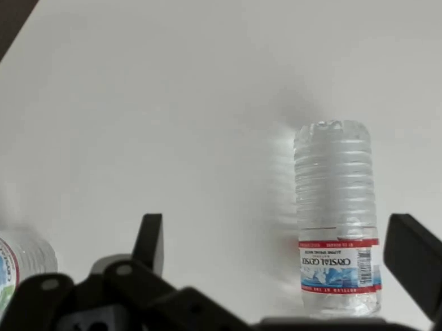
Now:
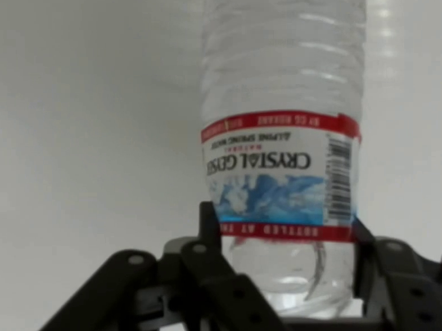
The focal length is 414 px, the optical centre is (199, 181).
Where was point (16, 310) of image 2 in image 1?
hidden
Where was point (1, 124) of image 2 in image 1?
[193, 193]
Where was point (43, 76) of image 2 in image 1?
[217, 160]
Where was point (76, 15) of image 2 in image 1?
[232, 122]
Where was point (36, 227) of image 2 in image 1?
[227, 255]
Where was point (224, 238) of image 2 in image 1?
moved
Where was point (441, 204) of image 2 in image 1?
out of view
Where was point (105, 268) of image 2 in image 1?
on the gripper
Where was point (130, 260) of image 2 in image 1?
on the gripper
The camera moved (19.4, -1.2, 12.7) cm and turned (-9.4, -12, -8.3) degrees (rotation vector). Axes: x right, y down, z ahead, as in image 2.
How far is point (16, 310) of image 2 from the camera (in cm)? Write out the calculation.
Same point in image 1: hidden, so can't triangulate
Estimated depth ≈ 24.7 cm
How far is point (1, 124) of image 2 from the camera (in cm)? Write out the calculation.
Same point in image 1: (193, 193)
Lens distortion: small
With the camera's turn undone = (193, 193) rotated by (9.4, 12, 8.3) degrees = (284, 130)
Parallax in x = 284 - 1 = 283 px
Pixels from centre = 284 - 199 = 85 px
Depth = (focal length × move right - pixels from centre × move ahead) / parallax = (414 × 19.4 - 85 × 12.7) / 283 = (8031.6 - 1079.5) / 283 = 6952.1 / 283 = 24.6 cm
